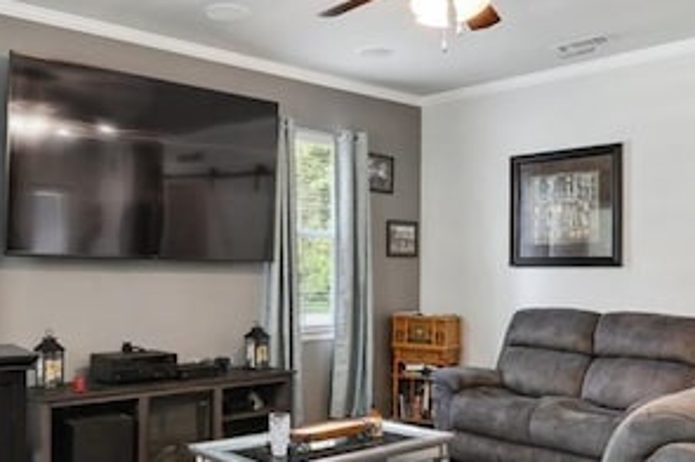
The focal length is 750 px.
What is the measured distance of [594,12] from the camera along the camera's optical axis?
15.4ft

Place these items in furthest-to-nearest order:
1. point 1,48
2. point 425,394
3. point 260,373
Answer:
1. point 425,394
2. point 260,373
3. point 1,48

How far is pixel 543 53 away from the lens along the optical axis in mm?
5505

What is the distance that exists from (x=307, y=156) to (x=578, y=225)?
2.03m

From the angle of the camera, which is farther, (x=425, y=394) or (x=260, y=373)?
(x=425, y=394)

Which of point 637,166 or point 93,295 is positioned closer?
point 93,295

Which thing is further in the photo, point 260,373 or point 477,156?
point 477,156

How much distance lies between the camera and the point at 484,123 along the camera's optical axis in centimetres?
639

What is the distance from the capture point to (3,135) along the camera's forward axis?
4088 mm

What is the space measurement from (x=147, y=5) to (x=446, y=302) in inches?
138

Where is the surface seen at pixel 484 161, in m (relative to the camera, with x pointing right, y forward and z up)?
(1.06, 6.36, 0.55)

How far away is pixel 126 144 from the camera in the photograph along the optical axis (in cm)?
450

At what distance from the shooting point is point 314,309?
19.2ft

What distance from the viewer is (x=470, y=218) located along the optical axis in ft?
21.0

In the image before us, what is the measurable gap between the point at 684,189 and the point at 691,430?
4.00 metres

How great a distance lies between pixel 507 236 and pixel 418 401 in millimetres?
1470

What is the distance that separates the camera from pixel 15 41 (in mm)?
4186

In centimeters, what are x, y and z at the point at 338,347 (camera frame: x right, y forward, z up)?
(-9, 572, -89)

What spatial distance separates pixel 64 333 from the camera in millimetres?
4315

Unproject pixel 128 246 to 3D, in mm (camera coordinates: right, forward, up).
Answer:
(-1360, 4513, -95)

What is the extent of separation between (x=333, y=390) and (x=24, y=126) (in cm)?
298

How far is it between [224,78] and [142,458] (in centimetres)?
265

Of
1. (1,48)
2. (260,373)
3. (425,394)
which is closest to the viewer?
(1,48)
